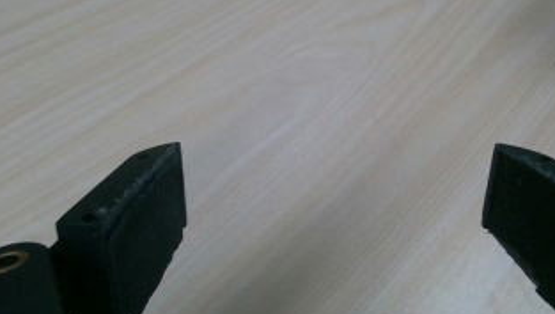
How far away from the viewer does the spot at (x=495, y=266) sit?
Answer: The depth is 17 cm.
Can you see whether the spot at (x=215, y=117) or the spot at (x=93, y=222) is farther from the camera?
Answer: I think the spot at (x=215, y=117).
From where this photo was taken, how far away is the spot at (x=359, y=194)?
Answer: Looks like 19 cm.
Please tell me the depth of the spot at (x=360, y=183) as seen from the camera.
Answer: I'd estimate 19 cm.
